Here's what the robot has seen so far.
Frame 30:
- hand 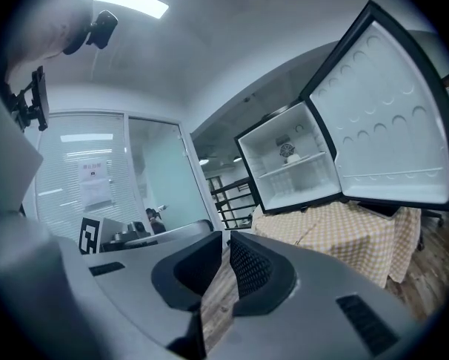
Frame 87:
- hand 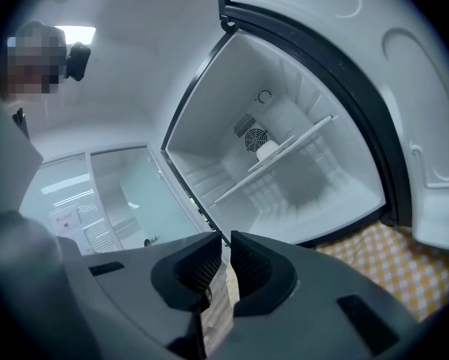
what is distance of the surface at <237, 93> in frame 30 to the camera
53.0 inches
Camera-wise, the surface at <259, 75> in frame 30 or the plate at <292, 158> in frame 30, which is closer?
the plate at <292, 158> in frame 30
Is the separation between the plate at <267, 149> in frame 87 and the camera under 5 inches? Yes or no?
no
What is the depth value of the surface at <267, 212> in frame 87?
16.5 inches
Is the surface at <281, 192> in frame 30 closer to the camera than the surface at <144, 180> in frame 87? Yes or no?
yes
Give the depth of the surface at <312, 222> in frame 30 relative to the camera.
13.5 inches
